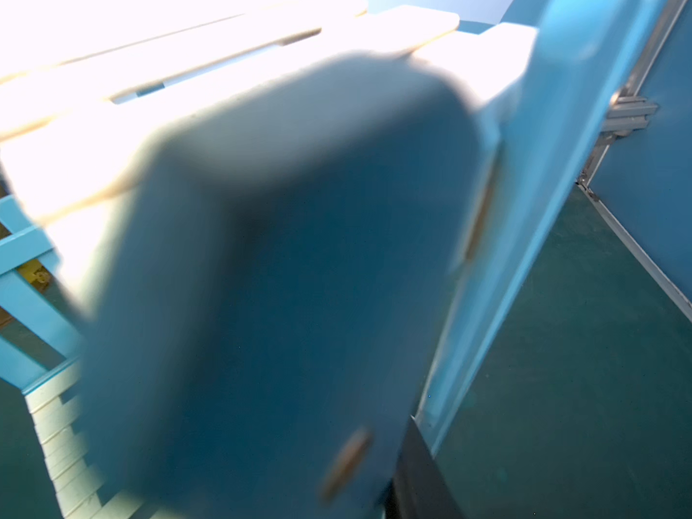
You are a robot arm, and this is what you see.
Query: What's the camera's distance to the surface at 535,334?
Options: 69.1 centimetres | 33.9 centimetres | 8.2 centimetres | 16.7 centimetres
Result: 33.9 centimetres
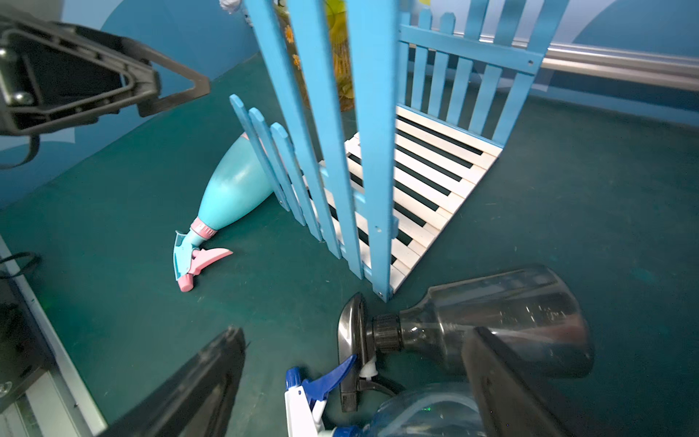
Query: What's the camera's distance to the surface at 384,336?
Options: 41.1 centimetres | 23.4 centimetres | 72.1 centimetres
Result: 23.4 centimetres
